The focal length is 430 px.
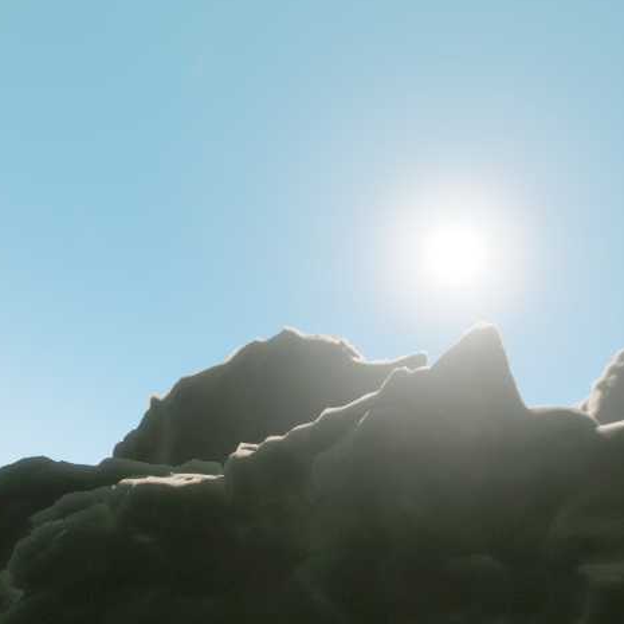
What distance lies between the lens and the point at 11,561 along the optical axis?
15.7 meters

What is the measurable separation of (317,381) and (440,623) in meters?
38.5

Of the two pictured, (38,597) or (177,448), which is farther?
(177,448)

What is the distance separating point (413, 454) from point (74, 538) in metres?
12.8

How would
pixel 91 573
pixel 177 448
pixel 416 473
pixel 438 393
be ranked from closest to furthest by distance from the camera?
pixel 416 473 < pixel 438 393 < pixel 91 573 < pixel 177 448

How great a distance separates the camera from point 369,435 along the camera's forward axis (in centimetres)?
1082

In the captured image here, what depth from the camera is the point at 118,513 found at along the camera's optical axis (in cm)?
1516

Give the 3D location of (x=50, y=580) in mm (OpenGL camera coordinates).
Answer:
(-8224, -8633, -13602)

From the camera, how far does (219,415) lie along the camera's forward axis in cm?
4500

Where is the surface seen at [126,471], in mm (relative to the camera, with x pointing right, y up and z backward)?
(-12077, -10837, -28642)

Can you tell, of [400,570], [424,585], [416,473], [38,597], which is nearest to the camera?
[424,585]

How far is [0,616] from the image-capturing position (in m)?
12.5

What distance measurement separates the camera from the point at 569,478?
8447 millimetres

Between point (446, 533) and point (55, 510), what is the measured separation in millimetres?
19539

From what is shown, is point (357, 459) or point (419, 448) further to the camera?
point (357, 459)

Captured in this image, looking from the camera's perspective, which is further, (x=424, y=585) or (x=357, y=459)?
(x=357, y=459)

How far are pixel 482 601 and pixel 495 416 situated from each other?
14.7ft

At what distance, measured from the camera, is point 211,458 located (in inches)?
1662

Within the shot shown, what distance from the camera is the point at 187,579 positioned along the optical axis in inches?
539

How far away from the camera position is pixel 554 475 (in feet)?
28.4

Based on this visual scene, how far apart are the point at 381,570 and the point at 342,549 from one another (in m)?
1.29

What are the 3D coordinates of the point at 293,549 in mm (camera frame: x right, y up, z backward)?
(-573, -7698, -13082)

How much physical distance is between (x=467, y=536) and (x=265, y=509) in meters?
7.74
